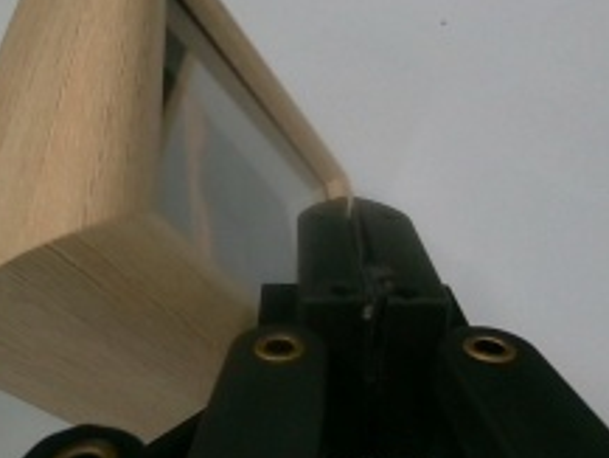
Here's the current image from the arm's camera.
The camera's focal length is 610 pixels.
### What distance is the spot at 408,268 from the camera at (inches)? Digits only.
3.4

### What distance is the spot at 349,448 from the camera at (inches)? Digits only.
3.2

### What distance is the spot at 158,456 from the camera at (inches)? Digits only.
2.5

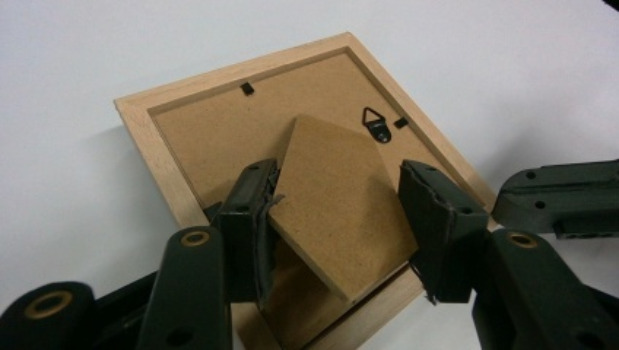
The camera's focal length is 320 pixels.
### What distance is the spot at 190,18 from the camera at (inches)? Digits only.
7.5

### What distance is the spot at 292,235 from the camera at (inches)? Digits only.
2.9

### What distance is the spot at 543,283 from the camera at (inches)? Digits only.
2.1

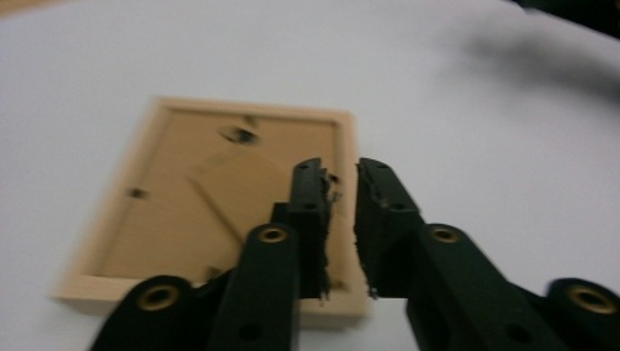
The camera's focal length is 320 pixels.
### What distance is the spot at 198,113 from the camera at (inches)? Digits only.
7.5

### What distance is the spot at 66,24 from the camera at (inches)? Digits only.
11.3

### What distance is the spot at 435,125 from the camera at (inches)? Digits only.
9.6

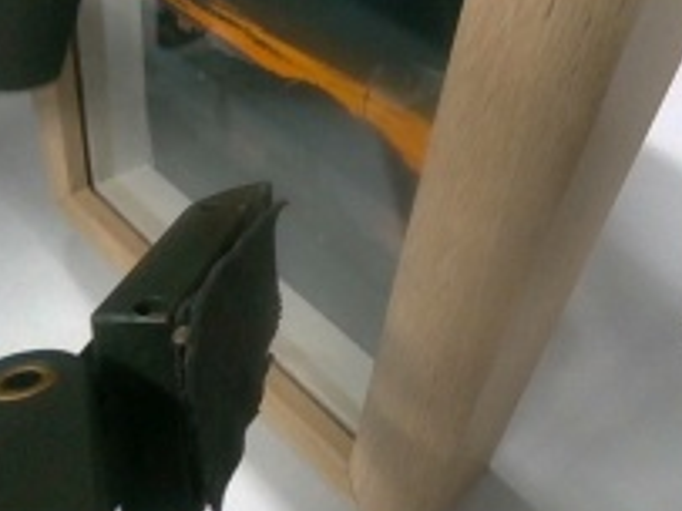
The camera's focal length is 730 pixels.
### What distance is the spot at 508,179 from the camera at (inches)? Digits only.
2.7

### What distance is the spot at 193,270 from the camera at (inches)? Digits only.
3.1

### What distance is the spot at 619,277 from the camera at (inches)? Digits only.
6.5

